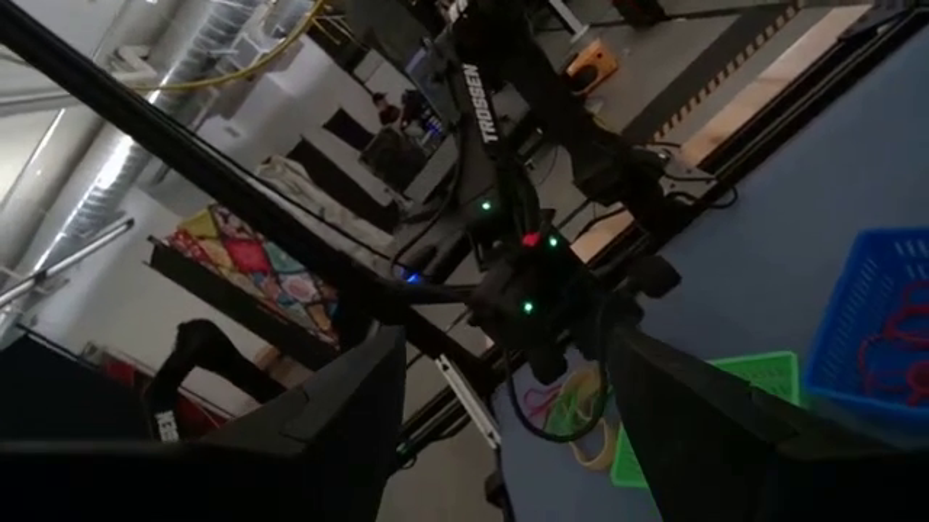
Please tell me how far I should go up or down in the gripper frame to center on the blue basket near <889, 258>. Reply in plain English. The up/down offset of the blue basket near <889, 258> from the tool axis, in the gripper's own frame, is 75 mm down.
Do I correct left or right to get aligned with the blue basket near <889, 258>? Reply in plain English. Relative to my fingers, the blue basket near <889, 258> is on my right.
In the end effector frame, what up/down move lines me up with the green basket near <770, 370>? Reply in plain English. According to the wrist camera, the green basket near <770, 370> sits relative to the claw's center line at 160 mm down.
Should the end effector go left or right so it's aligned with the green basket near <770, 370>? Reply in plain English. In the photo, the green basket near <770, 370> is found to the right of the gripper.
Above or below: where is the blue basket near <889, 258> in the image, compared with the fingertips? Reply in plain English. In the image, the blue basket near <889, 258> is above the fingertips.
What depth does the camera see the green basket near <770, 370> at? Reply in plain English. In camera coordinates, the green basket near <770, 370> has a depth of 381 mm.
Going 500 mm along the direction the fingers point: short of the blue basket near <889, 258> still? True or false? false
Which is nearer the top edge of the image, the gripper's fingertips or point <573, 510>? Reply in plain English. The gripper's fingertips are closer to the top edge than point <573, 510>.
